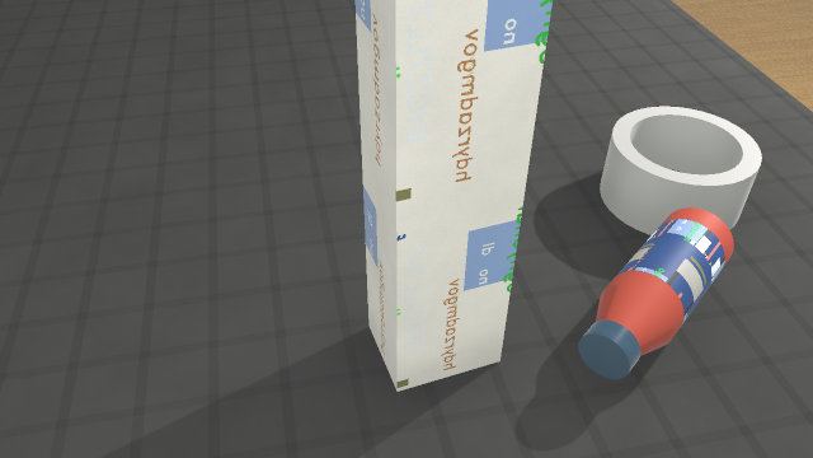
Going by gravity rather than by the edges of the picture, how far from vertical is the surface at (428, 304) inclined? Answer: ~0°
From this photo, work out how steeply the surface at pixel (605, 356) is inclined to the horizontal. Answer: ~90°
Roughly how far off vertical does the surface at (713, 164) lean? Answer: ~0°
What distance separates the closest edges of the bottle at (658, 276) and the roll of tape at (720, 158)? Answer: ~1.4 cm
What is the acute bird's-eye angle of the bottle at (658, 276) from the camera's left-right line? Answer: ~50°
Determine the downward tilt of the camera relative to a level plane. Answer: ~40°
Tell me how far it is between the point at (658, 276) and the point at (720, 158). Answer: ~17.1 cm
